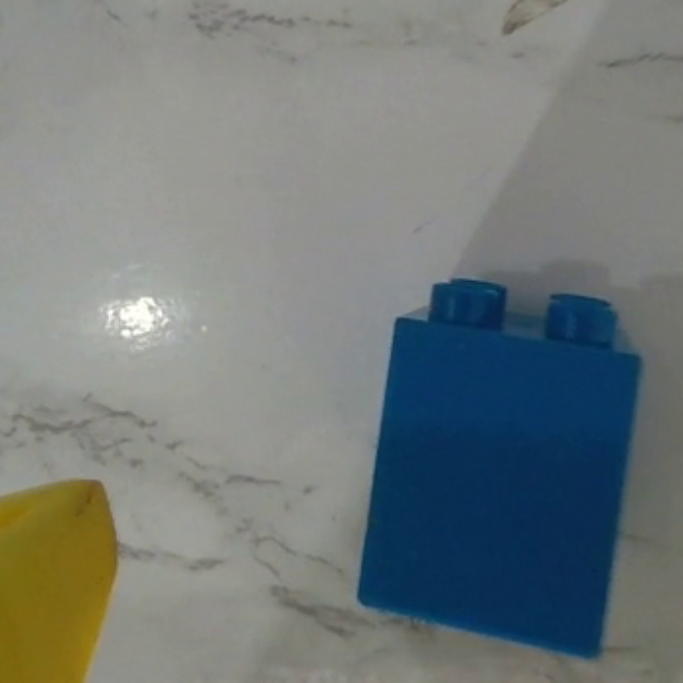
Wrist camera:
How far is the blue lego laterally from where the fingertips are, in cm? Right: 1.1 cm
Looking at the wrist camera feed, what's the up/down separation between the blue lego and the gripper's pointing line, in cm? Up: 0.9 cm
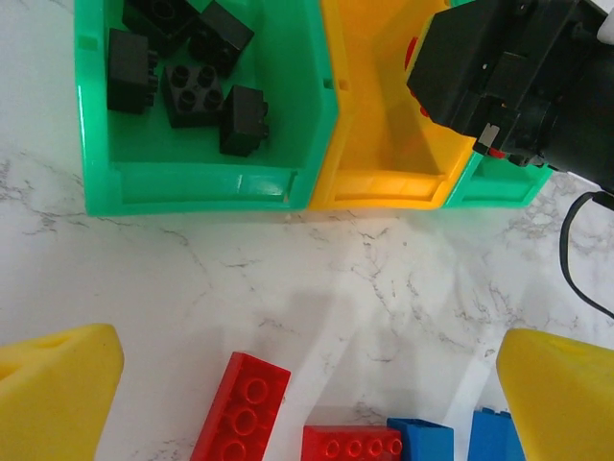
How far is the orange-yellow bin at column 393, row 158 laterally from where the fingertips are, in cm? Right: 7.0 cm
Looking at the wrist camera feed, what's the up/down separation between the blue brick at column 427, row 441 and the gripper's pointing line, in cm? Down: 16.3 cm
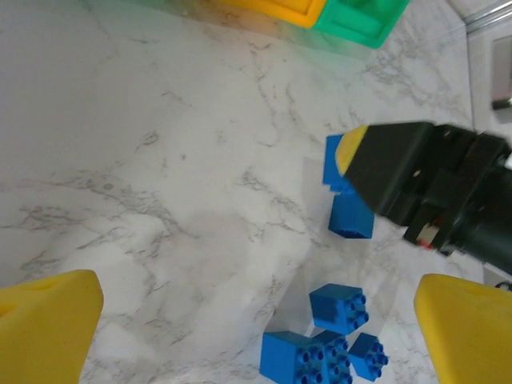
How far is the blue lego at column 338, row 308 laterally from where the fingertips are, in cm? Right: 7.0 cm
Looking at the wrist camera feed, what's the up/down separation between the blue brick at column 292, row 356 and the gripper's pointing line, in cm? Down: 14.7 cm
